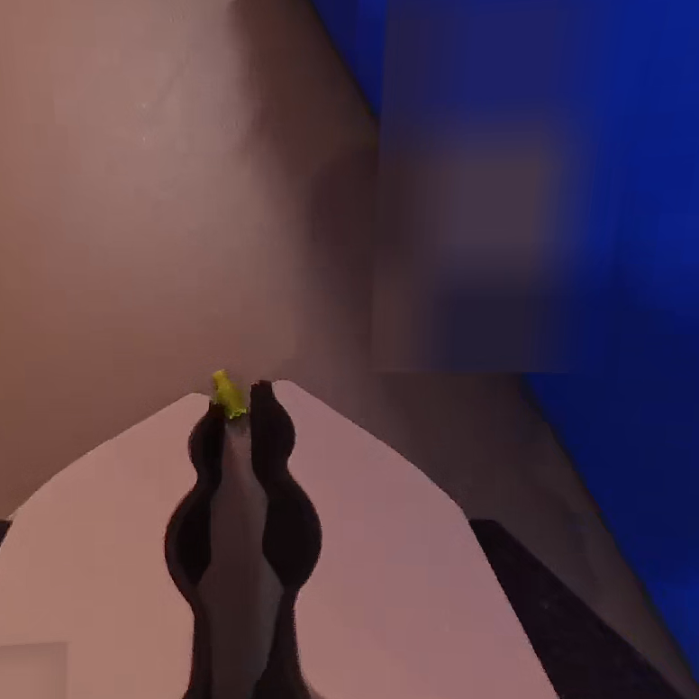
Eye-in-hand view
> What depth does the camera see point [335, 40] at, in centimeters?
It's about 17.1 centimeters away.
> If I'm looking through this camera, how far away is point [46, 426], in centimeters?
Looks like 14.0 centimeters.
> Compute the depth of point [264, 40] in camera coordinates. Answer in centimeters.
18.1 centimeters from the camera.
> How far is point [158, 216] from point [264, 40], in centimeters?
Estimated: 5.1 centimeters.
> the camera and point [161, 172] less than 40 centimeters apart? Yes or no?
Yes
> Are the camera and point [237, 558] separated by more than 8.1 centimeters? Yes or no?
Yes
